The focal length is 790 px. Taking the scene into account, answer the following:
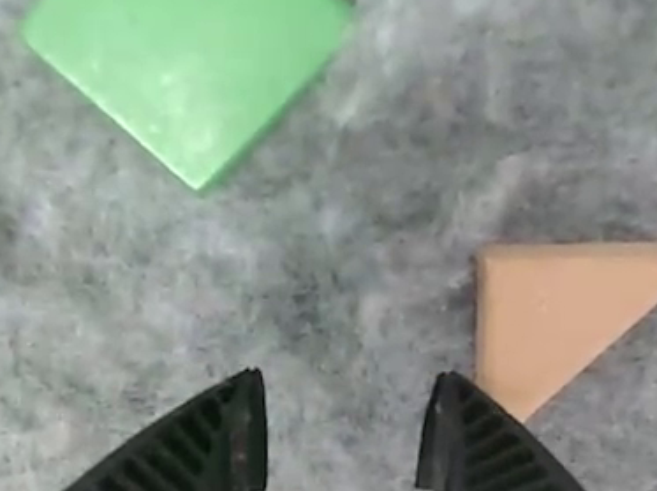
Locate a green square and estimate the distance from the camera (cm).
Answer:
(187,18), 11.1 cm

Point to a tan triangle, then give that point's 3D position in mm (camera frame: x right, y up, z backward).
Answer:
(564,308), at (37, -10, -125)

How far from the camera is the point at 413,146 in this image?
12.6 cm

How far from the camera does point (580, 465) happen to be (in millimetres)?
141

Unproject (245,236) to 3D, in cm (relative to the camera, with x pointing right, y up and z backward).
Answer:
(-1.4, 0.1, -13.0)

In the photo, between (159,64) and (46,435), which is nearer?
(159,64)

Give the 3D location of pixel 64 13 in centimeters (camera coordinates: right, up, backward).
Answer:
(-3.7, 3.2, -11.2)

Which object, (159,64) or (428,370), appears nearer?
(159,64)

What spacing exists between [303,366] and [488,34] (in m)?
0.062

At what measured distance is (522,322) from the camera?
0.125 meters

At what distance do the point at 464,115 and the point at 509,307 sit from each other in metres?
0.031

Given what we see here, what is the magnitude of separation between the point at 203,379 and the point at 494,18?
0.075 m

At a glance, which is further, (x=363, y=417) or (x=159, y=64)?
(x=363, y=417)

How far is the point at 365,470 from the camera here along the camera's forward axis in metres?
0.141

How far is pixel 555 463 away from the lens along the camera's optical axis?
0.345 ft

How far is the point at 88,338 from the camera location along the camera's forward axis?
0.134 meters

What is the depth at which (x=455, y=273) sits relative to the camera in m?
0.132

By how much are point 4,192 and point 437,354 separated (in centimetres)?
7.6

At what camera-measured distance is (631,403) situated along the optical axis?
5.45 inches
